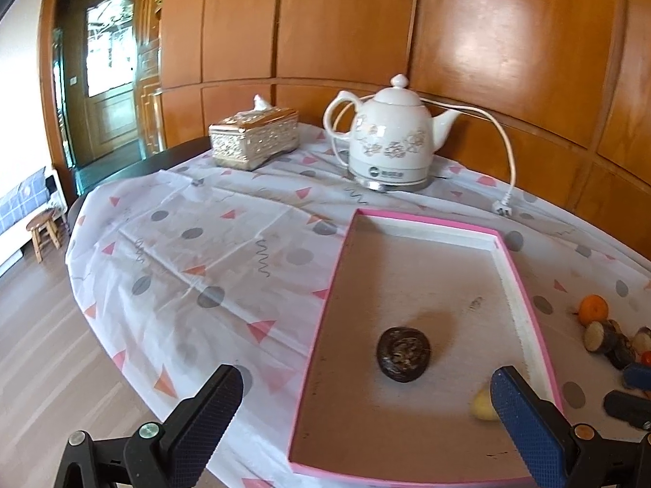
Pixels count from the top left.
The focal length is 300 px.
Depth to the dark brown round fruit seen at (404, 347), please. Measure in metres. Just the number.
0.217
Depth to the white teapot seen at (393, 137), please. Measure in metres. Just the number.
0.429
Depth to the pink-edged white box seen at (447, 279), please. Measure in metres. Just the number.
0.318
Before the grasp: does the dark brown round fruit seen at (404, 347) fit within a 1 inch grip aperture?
no
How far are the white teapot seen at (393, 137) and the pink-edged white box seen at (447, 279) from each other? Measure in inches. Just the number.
10.0
